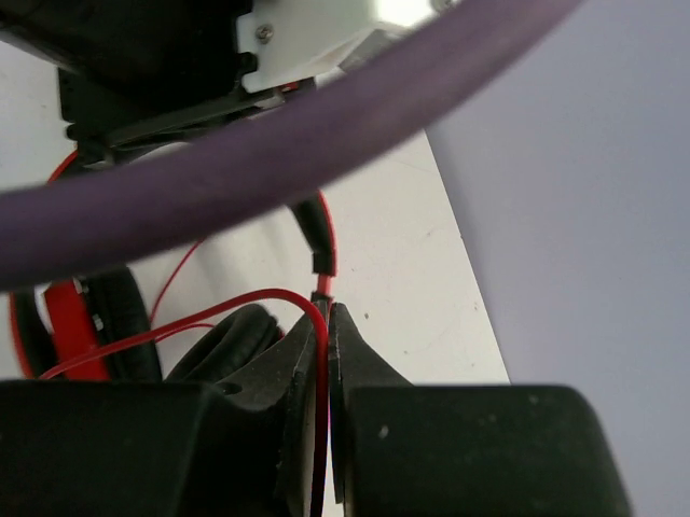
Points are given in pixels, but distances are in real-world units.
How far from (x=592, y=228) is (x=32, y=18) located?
1.766ft

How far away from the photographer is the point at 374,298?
50.0 cm

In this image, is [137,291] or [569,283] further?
[569,283]

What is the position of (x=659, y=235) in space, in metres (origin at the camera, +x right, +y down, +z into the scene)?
(0.338, -0.032, 0.449)

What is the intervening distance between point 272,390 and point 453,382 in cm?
52.6

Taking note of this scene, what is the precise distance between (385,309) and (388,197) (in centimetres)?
14.4

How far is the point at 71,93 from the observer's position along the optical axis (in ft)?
0.524

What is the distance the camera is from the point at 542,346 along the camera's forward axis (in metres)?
0.584

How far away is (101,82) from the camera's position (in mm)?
142

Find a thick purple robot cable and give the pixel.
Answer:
[270,162]

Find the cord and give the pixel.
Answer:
[260,295]

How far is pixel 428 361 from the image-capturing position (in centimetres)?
53.6

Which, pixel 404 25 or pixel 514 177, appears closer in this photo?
pixel 404 25

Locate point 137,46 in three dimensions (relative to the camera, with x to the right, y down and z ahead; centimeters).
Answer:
(-6.4, -6.7, 12.8)

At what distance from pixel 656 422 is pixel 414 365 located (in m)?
0.299

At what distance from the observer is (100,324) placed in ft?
0.661

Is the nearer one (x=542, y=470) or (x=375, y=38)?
(x=542, y=470)

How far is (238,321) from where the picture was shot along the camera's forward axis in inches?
9.68

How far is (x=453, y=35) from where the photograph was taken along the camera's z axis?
4.4cm
